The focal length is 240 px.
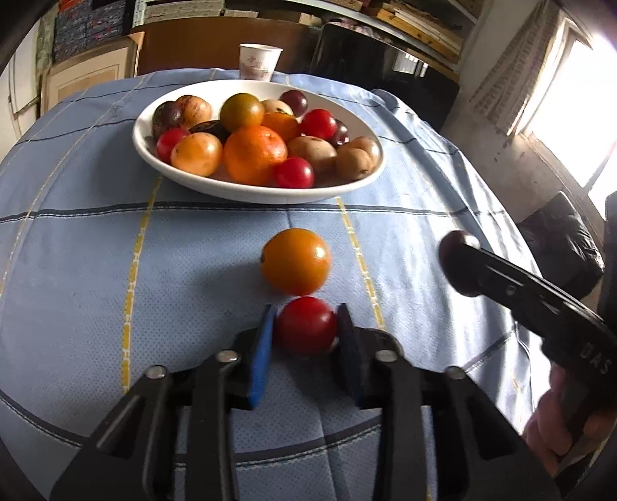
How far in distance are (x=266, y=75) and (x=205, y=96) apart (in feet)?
0.496

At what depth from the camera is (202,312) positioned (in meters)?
0.122

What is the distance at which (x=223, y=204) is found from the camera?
171 mm

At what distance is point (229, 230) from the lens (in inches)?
6.27

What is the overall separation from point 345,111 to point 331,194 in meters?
0.192

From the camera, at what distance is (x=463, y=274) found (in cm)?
10.0

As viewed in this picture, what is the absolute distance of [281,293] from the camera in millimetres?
143

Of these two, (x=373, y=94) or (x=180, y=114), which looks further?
(x=373, y=94)

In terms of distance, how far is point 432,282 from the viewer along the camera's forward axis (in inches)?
7.25

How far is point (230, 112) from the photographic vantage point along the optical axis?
15.4cm

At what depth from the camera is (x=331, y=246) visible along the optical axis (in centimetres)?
17.6

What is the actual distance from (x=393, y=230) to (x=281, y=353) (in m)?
0.148

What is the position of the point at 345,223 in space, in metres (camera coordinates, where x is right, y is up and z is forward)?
(0.033, 0.025, 0.194)

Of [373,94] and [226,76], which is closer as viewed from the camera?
[226,76]

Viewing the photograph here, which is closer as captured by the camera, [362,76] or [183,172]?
[183,172]

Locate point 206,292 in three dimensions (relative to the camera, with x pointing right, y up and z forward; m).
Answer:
(-0.058, -0.022, 0.130)

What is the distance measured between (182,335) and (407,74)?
4.902 ft
